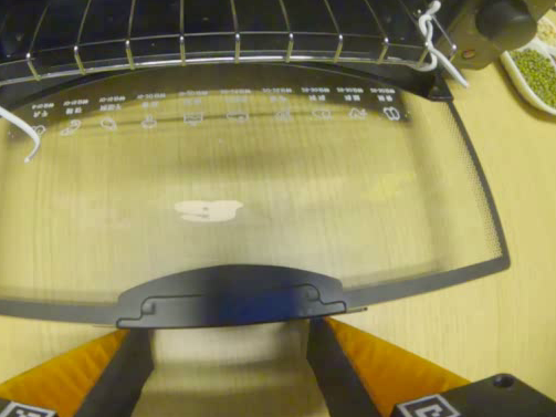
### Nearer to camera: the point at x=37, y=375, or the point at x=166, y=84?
the point at x=37, y=375

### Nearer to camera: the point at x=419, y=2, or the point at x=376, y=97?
the point at x=419, y=2

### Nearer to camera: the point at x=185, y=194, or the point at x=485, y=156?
the point at x=185, y=194

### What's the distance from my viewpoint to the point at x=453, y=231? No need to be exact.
193 millimetres

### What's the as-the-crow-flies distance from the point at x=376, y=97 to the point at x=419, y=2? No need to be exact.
74 millimetres

